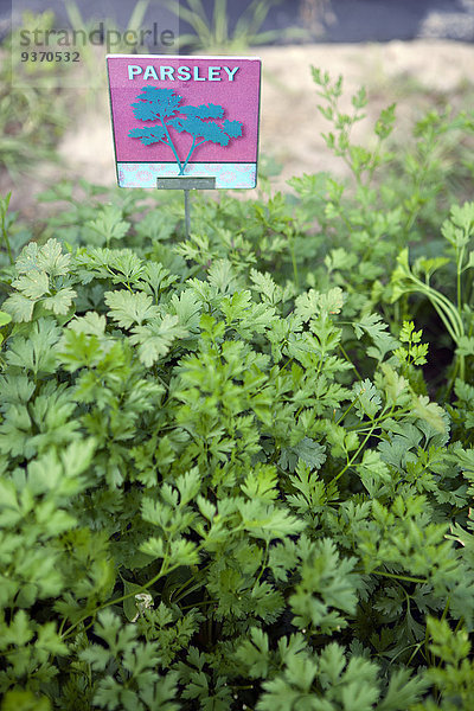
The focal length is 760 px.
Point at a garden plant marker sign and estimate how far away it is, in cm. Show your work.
Pixel: (185, 120)
Endpoints: (110, 106), (257, 135)
Size in the image = √((257 - 110)² + (135 - 106)²) = 150 px
Actual size ≈ 8.8 cm
Distance = focal length · actual size / size in the image = 760 · 8.8 / 150 = 44.6 cm
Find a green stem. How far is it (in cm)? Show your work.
Pixel: (123, 596)
Endpoints: (62, 634), (202, 546)
Size in the image = √((202 - 62)² + (634 - 546)²) = 165 px
Actual size ≈ 7.4 cm
Distance = focal length · actual size / size in the image = 760 · 7.4 / 165 = 34.1 cm
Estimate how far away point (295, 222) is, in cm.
50.9
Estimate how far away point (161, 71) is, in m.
0.43
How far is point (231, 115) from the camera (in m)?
0.45
